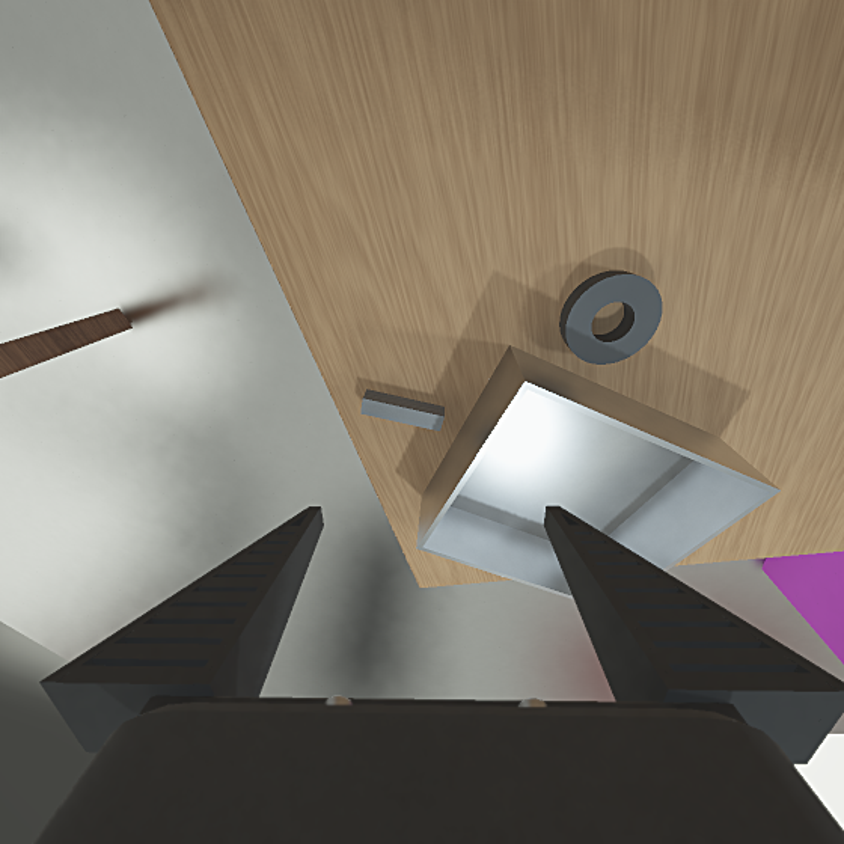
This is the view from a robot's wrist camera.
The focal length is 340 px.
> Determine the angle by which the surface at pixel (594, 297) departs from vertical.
~89°
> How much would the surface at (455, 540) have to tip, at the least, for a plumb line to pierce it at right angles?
~90°
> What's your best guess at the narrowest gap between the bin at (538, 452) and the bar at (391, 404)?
~0.023 m
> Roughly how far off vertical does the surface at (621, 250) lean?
~90°
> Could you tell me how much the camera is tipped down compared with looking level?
~57°
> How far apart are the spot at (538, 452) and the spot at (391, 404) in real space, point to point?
~0.165 m
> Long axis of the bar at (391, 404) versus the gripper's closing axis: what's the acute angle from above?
~14°
